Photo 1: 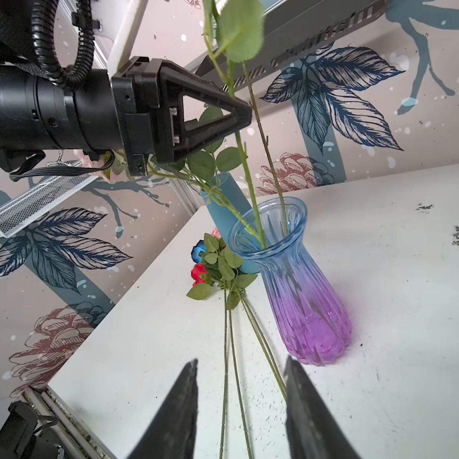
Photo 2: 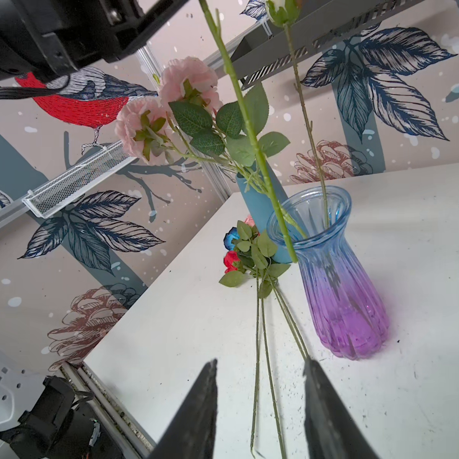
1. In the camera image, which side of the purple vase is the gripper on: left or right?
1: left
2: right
1: left
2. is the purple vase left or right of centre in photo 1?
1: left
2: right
2: right
